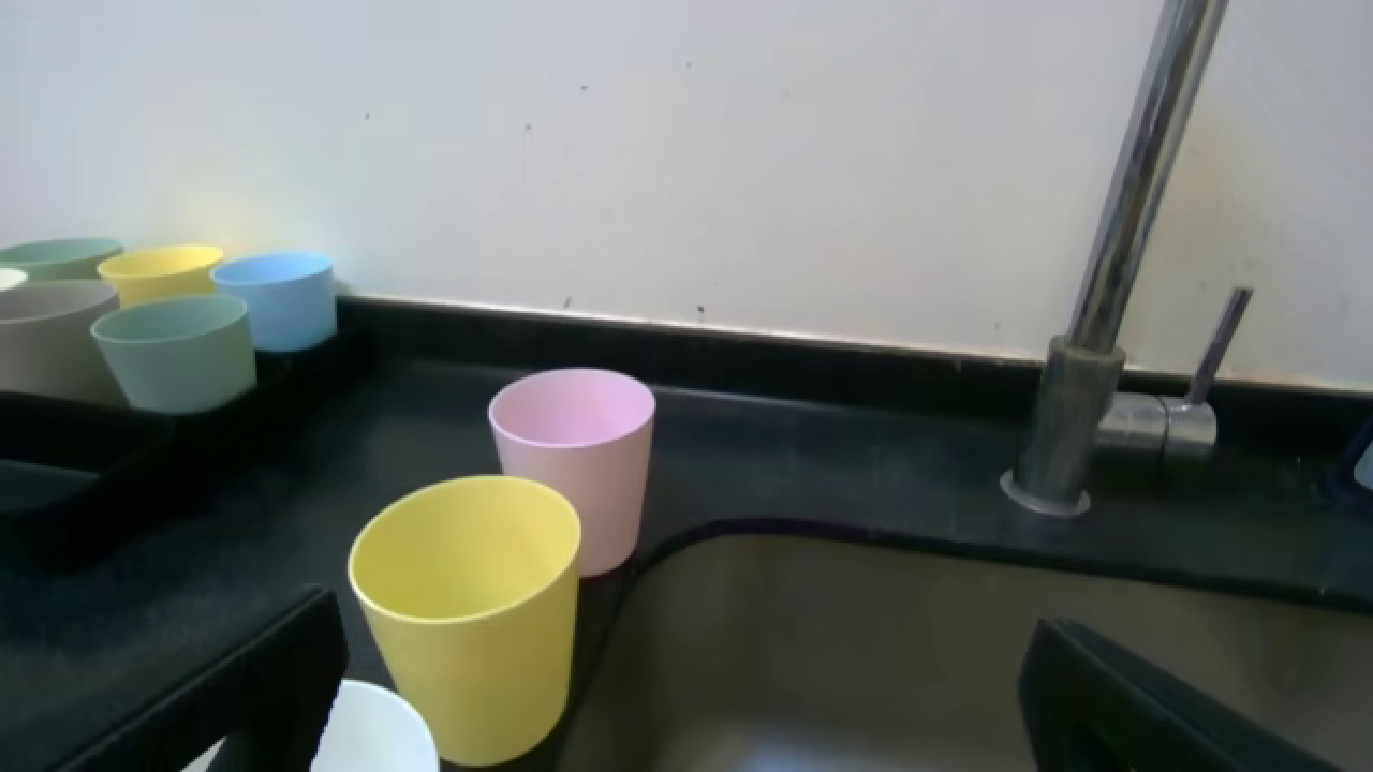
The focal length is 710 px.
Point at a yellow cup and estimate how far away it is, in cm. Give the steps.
Position in the image: (464, 554)
Edge pixels: (436, 485), (543, 735)
Size in pixels = sqrt((543 - 436)**2 + (735 - 485)**2) = 272 px
Actual size ~ 10.1 cm
Depth = focal length * actual size / size in pixels = 710 * 10.1 / 272 = 26.4 cm
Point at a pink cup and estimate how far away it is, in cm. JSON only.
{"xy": [569, 414], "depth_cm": 35.9}
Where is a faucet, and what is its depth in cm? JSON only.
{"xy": [1084, 417], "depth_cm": 37.6}
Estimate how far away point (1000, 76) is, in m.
0.41
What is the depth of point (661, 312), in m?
0.52
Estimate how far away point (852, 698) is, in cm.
32.9
